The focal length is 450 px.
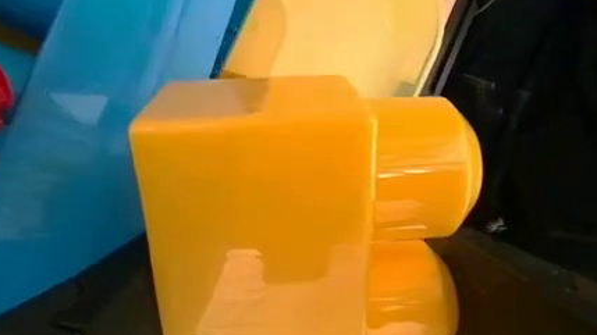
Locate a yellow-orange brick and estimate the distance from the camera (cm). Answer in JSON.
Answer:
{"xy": [255, 235], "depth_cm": 7.5}

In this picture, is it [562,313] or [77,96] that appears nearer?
[562,313]

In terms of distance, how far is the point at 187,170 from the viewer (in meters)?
0.07

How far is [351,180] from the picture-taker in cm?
7.3

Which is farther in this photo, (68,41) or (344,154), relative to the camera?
(68,41)

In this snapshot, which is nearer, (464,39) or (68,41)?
(68,41)

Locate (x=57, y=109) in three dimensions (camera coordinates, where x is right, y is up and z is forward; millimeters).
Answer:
(-55, 13, 100)

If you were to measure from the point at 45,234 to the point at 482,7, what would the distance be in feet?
0.91

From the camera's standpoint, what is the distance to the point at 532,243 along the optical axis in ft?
1.71

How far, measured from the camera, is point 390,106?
89 mm

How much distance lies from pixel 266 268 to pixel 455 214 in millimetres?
37

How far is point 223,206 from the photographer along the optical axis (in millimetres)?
72

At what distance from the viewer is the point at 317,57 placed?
0.22 meters

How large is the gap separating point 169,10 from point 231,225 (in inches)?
2.54

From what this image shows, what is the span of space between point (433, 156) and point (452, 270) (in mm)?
27

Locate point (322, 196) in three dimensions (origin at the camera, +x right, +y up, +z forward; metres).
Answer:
(0.004, -0.005, 0.074)

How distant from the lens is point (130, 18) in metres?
0.11

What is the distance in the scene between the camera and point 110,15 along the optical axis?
0.344ft
